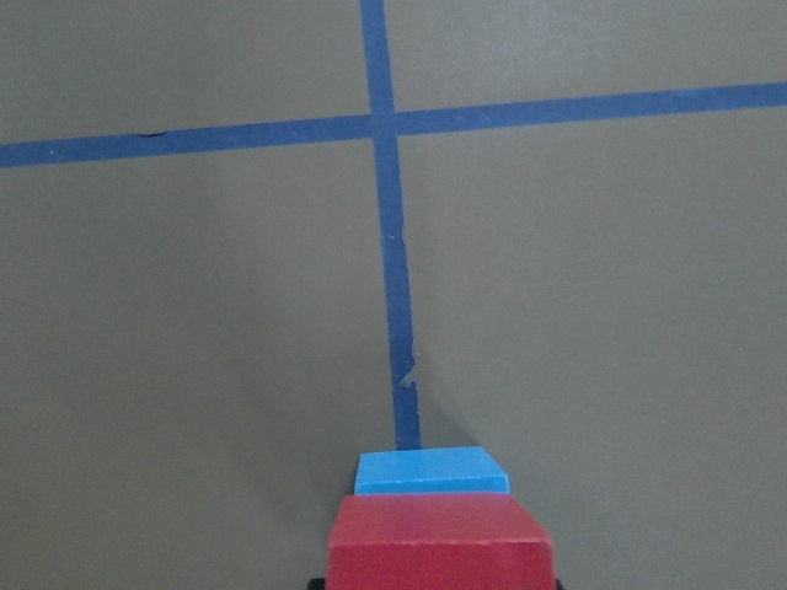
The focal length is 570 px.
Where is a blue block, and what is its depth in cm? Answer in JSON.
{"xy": [460, 467], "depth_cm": 19.2}
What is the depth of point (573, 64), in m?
0.233
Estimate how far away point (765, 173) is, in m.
0.232
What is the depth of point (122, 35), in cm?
23.3
